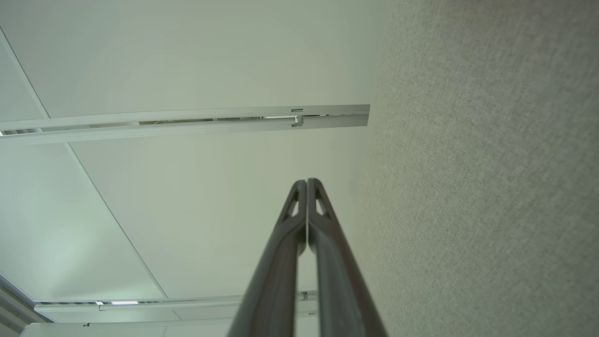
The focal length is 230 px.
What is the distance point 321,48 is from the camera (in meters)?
0.624

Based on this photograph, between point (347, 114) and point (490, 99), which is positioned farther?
point (347, 114)

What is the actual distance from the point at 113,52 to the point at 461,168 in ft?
2.746

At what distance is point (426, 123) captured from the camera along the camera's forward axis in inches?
8.54

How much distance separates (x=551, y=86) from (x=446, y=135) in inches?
3.19

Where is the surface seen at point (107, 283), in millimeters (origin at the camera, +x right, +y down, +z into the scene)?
(-1039, 629, 1193)

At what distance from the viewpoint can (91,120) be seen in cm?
70.1

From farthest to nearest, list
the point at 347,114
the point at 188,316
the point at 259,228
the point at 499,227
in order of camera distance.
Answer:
the point at 188,316 → the point at 259,228 → the point at 347,114 → the point at 499,227

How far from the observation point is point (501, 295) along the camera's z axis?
14.4 cm

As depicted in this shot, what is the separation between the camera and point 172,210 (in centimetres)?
93.6

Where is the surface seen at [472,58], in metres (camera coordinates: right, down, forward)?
(0.122, -0.077, 0.158)

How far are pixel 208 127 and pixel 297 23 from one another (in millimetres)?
405

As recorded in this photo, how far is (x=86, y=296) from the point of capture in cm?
126.3

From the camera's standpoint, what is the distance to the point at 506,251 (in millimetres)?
140

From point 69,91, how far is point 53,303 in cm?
142.6

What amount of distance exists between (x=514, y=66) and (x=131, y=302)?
5.978ft

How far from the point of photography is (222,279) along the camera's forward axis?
120.3 centimetres

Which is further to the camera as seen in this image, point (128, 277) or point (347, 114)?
point (128, 277)

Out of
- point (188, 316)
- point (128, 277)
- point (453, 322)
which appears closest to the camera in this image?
point (453, 322)

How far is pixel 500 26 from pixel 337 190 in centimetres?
79.4

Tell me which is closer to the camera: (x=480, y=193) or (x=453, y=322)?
(x=480, y=193)

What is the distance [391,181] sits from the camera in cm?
29.7

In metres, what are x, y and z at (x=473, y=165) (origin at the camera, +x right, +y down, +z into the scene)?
(0.124, -0.001, 0.163)
